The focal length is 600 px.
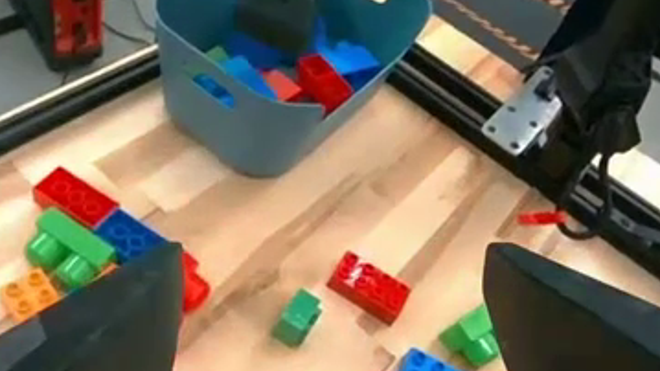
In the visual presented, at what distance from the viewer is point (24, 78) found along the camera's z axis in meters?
1.640

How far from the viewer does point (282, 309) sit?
1.598 feet

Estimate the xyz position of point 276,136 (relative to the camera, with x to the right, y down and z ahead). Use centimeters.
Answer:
(-4.7, -4.2, 51.0)

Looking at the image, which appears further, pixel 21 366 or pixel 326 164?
pixel 326 164

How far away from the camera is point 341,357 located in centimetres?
47.8

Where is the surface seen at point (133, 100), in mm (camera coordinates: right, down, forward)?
(-197, -86, 580)

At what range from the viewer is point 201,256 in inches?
19.50

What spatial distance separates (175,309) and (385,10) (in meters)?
0.615

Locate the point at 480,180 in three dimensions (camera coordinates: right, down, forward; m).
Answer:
(0.159, -0.006, 0.650)

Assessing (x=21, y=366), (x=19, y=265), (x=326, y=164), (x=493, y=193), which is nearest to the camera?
(x=21, y=366)

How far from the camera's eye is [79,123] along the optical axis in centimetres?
54.3

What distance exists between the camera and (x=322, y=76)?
1.955 feet

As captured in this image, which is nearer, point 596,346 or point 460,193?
point 596,346

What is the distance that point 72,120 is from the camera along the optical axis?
0.543m

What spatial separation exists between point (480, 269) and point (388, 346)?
0.438 ft

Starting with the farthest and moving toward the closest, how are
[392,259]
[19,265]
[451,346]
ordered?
[392,259] > [451,346] > [19,265]

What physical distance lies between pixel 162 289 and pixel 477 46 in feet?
2.567

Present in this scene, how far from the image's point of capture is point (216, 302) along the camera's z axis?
47.4cm

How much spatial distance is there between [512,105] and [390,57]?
0.164 meters

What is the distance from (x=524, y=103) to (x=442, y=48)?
13.2 centimetres

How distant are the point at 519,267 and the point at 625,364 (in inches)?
1.01

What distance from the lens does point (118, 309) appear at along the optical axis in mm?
76

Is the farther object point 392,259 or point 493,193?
point 493,193
